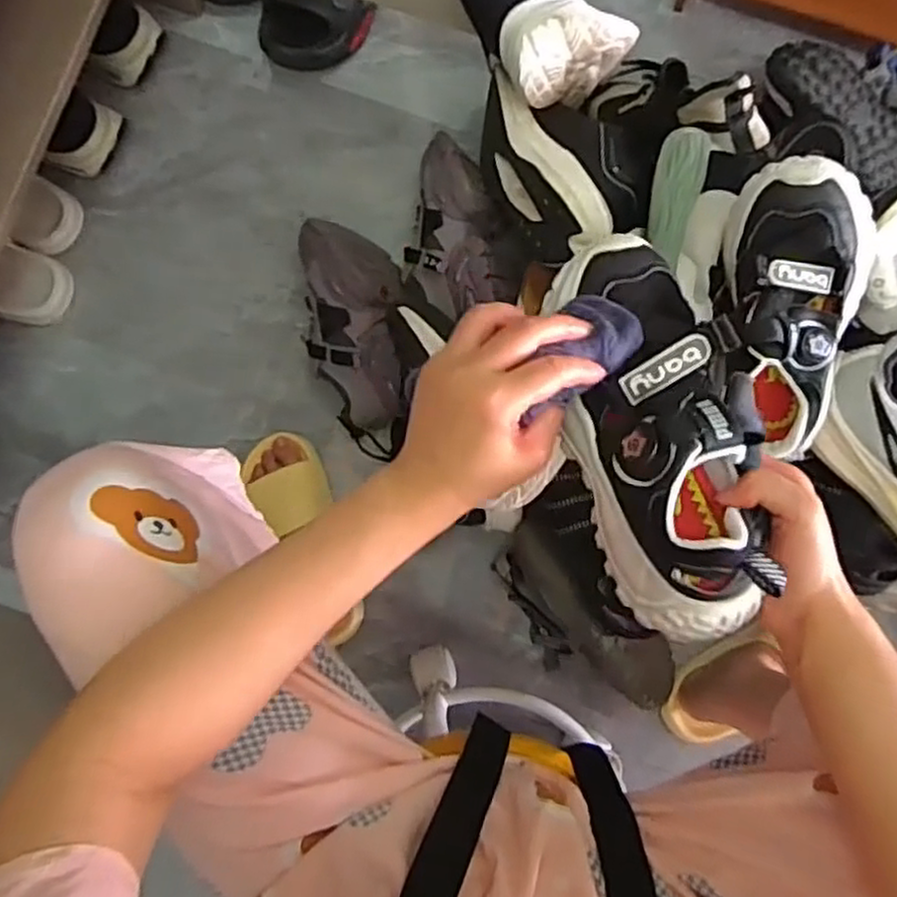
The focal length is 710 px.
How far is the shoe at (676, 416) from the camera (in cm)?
40.0
